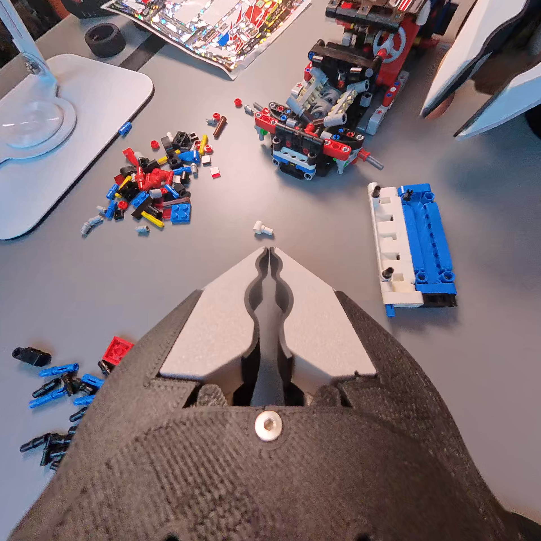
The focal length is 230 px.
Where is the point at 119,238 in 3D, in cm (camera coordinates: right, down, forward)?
(-13.0, -2.8, 19.6)

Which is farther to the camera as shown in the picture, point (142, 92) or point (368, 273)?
point (142, 92)

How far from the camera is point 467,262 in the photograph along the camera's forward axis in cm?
16.6

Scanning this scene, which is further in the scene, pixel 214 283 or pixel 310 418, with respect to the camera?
pixel 214 283

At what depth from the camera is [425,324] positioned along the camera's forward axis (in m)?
0.15

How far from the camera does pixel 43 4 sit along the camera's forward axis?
127.4 cm

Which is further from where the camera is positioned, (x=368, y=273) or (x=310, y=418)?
(x=368, y=273)

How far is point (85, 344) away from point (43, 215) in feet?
0.43

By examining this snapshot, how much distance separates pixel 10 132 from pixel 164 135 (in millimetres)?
157

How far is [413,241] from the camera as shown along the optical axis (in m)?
0.17

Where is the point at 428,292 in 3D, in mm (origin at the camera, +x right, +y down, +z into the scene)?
(105, 14, 151)

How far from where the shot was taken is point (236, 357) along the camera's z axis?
6.9 centimetres

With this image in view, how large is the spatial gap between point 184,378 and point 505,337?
19.7 centimetres

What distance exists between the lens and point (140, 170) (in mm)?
210

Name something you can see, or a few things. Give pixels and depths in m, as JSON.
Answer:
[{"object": "loose white connector", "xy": [263, 228], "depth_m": 0.182}, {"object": "foil sticker sheet", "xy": [210, 26], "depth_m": 0.264}, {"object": "white-and-blue panel", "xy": [414, 246], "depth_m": 0.165}, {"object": "half-built lego truck", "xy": [328, 122], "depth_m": 0.177}, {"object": "grey table", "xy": [338, 248], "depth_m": 0.178}, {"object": "black tyre", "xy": [104, 39], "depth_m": 0.286}]

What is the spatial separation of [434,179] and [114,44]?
15.36 inches

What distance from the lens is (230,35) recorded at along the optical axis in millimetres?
264

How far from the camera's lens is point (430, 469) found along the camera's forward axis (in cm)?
4.4
